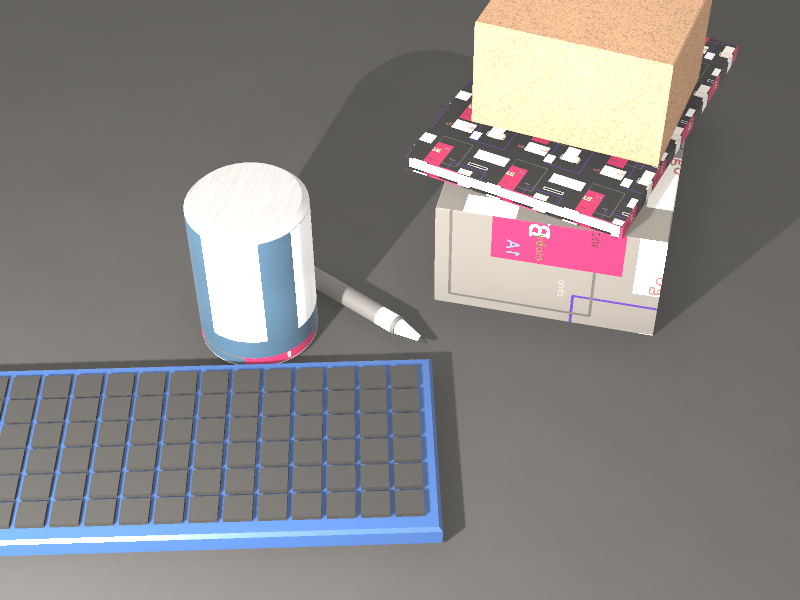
Question: Estimate the distance that separates the box at (589, 71) and the can at (252, 262). Report lengths in inches.
Answer: ~9.2 in

Question: The keyboard at (218, 457): more than 20 in from the lens or not? Answer yes or no.
Answer: yes

Question: Of the point at (141, 127) and the marker at (364, 306), which sits deeper in the scene?
Answer: the point at (141, 127)

Question: how far away is the box at (589, 71) from the camera in this shot
Report lengths in inches.
Answer: ~32.6 in

Question: How far away does the can at (252, 262) sit from the point where this was shot (inches)?
Answer: ~31.2 in

Question: In terms of depth, which comes first from the camera: the point at (114, 72) or the point at (244, 205)?
Answer: the point at (244, 205)

Question: The point at (334, 390) is how far from the camera (inches)?
Answer: ~32.5 in

Question: Is the point at (114, 180) nearer to the camera than the point at (723, 501), or the other way round?
Answer: the point at (723, 501)

